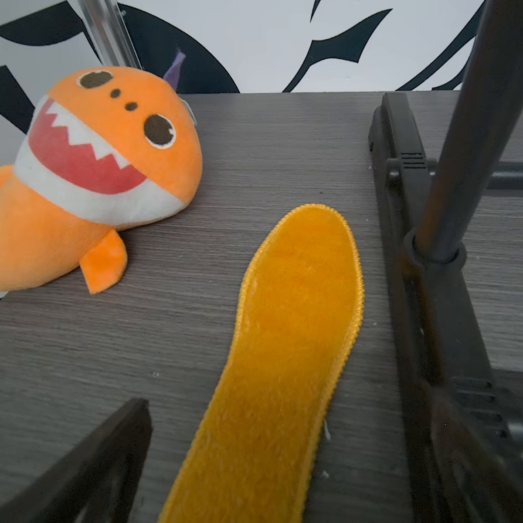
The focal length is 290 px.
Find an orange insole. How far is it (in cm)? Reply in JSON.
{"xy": [291, 339], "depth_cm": 16.7}
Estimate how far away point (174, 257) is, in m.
0.22
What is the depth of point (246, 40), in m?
0.38
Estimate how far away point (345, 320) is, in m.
0.17
